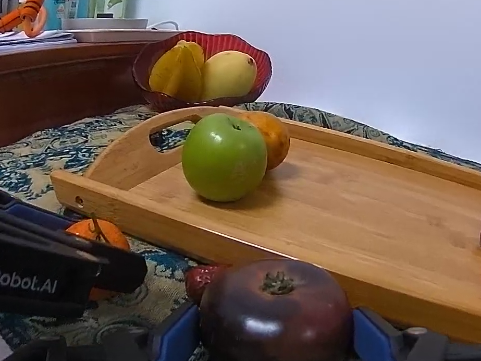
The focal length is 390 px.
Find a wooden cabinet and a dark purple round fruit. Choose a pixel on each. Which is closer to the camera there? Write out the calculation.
Wooden cabinet: pixel (22, 93), depth ≈ 43.1 cm
Dark purple round fruit: pixel (274, 320), depth ≈ 12.6 cm
Comparison: 12.6 < 43.1
Answer: dark purple round fruit
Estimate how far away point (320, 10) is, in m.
0.68
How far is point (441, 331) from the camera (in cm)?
18.1
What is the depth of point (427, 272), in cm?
23.0
